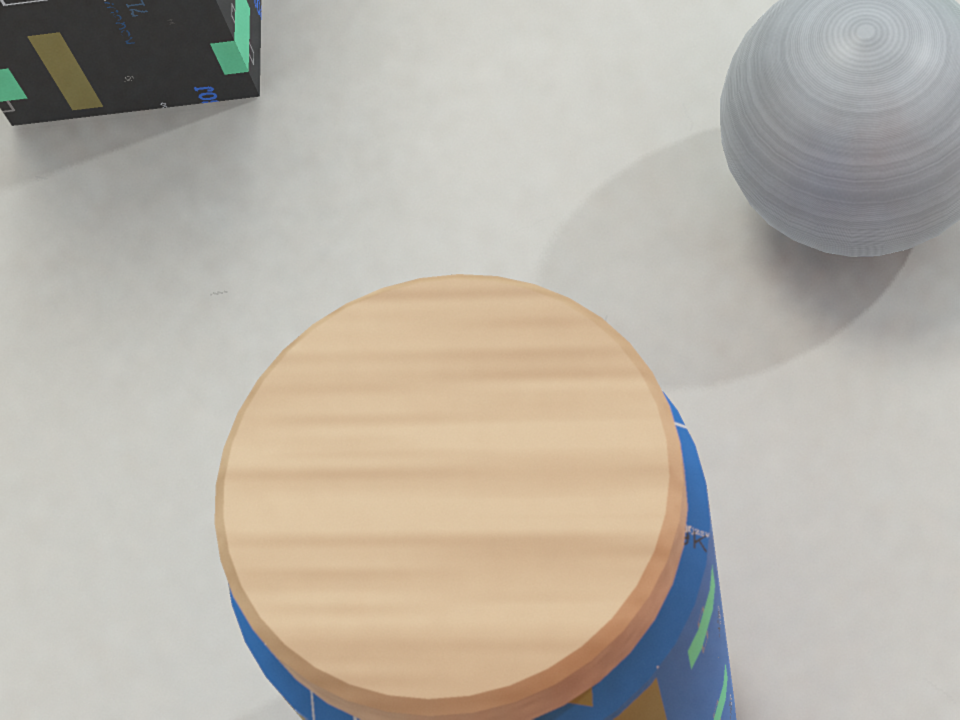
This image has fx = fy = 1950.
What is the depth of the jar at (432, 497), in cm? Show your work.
Real span: about 7.9 cm
Opposite edges: (215, 497), (707, 497)
Span in the image = 707 - 215 = 492 px
Depth = focal length * real span / span in the image = 1950 * 7.9 / 492 = 31.3 cm
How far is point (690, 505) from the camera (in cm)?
31.1
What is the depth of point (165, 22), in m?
0.49
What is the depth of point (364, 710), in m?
0.29
